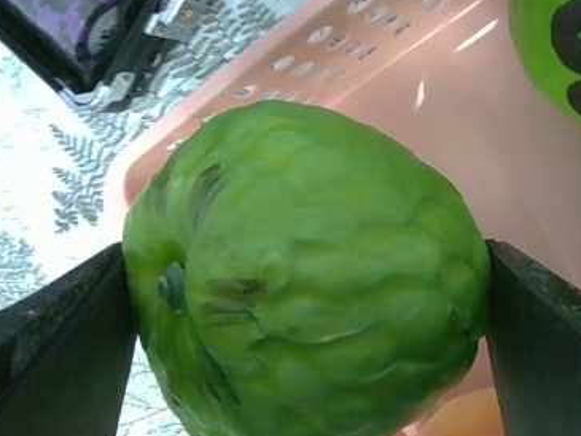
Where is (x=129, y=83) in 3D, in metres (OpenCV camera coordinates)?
(-0.066, -0.055, 0.282)

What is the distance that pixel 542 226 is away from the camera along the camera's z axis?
248 millimetres

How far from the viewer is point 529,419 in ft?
0.377

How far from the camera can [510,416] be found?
0.127m

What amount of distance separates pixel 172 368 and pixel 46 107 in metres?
0.246

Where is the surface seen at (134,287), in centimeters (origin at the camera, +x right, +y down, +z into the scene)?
(-3.0, 1.3, 13.3)

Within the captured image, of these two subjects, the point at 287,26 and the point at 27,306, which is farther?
the point at 287,26

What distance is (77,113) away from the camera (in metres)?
0.328

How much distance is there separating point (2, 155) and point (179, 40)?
0.400ft

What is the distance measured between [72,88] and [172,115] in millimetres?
94

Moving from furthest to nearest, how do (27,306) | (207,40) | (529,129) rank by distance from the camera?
(207,40), (529,129), (27,306)

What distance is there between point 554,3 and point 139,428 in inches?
10.56

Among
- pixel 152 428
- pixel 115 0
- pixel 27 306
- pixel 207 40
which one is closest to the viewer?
pixel 27 306

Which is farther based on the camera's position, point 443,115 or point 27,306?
point 443,115

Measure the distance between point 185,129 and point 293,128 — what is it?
92 mm

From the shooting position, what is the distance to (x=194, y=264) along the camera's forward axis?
0.372ft

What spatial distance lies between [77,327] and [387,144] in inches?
2.52

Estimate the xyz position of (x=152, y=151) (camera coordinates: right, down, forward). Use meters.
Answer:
(-0.043, -0.021, 0.215)

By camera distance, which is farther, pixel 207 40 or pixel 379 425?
pixel 207 40

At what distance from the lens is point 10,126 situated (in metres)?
0.345

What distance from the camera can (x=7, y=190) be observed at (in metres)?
0.352

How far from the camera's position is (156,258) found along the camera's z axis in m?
0.127

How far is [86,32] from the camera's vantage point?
0.266 metres
